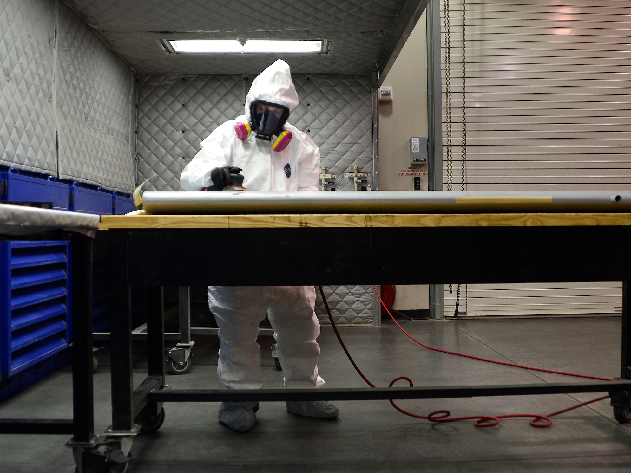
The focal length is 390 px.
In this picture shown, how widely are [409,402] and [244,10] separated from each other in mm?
2278

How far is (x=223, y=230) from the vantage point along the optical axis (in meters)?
0.90

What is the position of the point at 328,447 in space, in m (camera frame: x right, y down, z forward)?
(0.04, 0.70, 1.29)

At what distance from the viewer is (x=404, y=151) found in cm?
354

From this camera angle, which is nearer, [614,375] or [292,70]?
[614,375]

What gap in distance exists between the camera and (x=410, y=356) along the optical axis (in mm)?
2374

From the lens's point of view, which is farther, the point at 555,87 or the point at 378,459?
the point at 555,87

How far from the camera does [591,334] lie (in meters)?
2.97

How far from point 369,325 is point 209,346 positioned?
1.33 metres

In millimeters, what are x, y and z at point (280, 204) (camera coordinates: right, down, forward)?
(-81, -73, 899)

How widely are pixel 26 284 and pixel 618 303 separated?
4.66 meters

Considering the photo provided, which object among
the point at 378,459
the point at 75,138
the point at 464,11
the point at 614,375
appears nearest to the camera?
the point at 378,459

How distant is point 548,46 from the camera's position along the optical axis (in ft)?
12.0

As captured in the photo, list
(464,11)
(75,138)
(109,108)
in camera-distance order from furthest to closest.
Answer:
(464,11), (109,108), (75,138)

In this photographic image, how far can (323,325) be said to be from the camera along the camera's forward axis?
328cm

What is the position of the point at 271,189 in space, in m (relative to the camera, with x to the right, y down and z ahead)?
(-0.20, -0.22, 1.80)

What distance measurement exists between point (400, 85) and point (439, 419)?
2.94 meters

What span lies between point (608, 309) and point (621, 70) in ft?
7.56

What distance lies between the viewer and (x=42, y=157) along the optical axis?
2.00 meters

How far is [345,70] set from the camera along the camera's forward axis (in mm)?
3203

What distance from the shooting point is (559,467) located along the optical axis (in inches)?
45.9

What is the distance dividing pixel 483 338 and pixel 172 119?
9.86 feet

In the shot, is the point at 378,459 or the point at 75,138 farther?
the point at 75,138
